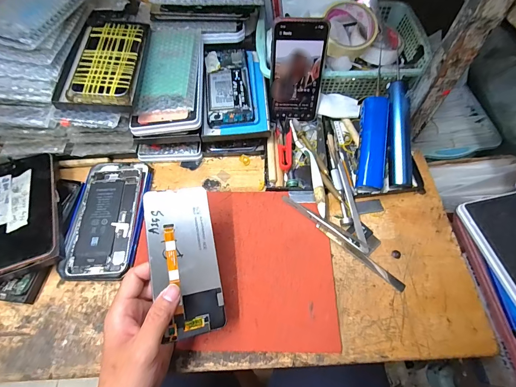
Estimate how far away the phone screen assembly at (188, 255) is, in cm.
31.2
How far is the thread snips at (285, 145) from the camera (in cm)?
43.9
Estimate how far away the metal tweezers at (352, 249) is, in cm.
37.7
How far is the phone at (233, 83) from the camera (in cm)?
46.4
